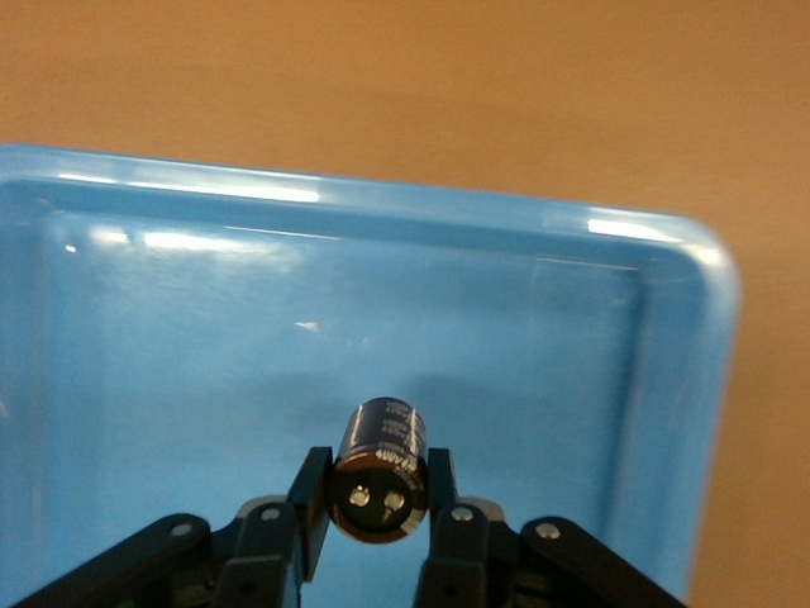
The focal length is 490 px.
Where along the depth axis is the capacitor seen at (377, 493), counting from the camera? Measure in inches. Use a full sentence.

The range from the camera to the capacitor seen at (377, 493) is 5.5 in.

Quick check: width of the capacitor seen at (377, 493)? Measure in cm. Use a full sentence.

The capacitor seen at (377, 493) measures 2.7 cm across.

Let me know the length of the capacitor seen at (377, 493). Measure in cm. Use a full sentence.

In real life, the capacitor seen at (377, 493) is about 4.9 cm long.

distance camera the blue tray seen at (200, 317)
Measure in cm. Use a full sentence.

The blue tray seen at (200, 317) sits 22.9 cm from the camera.

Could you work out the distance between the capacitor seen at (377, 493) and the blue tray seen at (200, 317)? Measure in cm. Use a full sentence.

The capacitor seen at (377, 493) and the blue tray seen at (200, 317) sit about 13.5 cm from each other.

